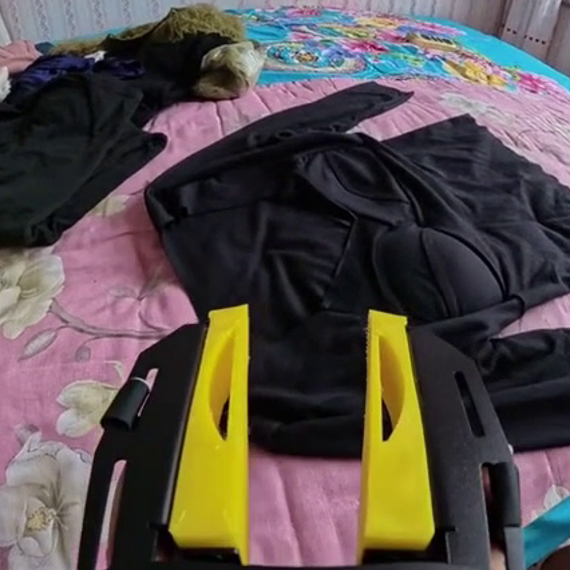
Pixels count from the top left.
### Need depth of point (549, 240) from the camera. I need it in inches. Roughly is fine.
Close to 18 in.

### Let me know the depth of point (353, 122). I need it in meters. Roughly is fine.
The camera is 0.63 m from point (353, 122).

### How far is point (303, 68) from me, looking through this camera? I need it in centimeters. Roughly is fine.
Point (303, 68) sits about 88 cm away.

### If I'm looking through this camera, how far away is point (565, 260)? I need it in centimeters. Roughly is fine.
41 cm or so.

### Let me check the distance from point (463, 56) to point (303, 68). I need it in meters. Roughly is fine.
Looks like 0.69 m.

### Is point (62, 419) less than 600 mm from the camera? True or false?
True.

